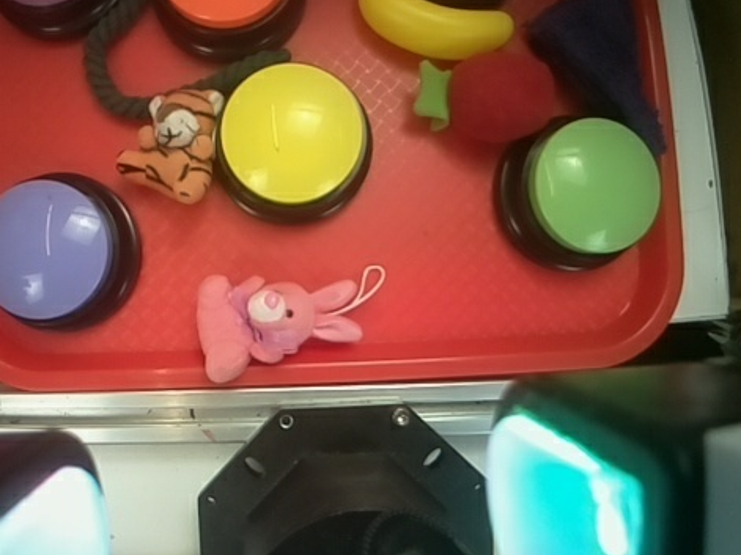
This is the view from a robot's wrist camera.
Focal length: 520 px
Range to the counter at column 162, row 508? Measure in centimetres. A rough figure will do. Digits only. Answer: 28
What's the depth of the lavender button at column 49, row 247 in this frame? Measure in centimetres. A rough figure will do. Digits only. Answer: 26
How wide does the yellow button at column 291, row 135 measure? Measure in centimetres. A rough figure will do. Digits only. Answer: 8
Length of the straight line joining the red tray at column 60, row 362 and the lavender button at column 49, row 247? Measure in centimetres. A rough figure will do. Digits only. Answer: 7
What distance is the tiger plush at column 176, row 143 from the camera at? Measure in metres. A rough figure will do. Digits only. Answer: 0.26
